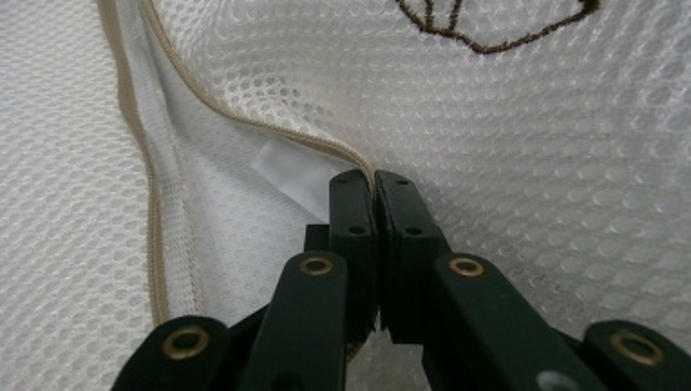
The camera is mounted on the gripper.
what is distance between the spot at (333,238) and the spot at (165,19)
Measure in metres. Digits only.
0.124
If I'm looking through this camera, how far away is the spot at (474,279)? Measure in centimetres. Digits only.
6.8
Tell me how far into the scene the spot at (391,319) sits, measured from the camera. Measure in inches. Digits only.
3.2
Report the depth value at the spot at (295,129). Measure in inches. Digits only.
4.9
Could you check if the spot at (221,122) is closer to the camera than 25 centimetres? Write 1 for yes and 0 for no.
1
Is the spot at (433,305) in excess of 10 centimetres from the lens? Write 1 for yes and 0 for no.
0
